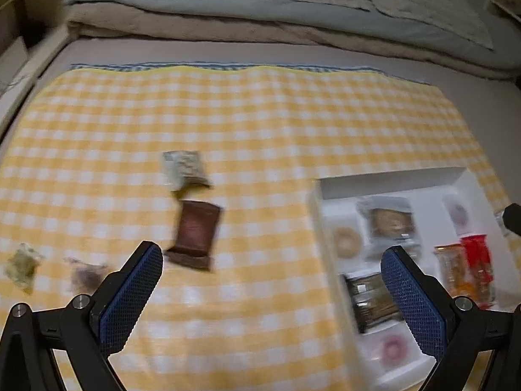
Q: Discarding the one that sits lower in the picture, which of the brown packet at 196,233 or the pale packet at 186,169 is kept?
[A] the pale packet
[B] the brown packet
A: [A] the pale packet
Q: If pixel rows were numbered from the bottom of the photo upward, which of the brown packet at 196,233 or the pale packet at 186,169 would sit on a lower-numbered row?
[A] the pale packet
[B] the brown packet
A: [B] the brown packet
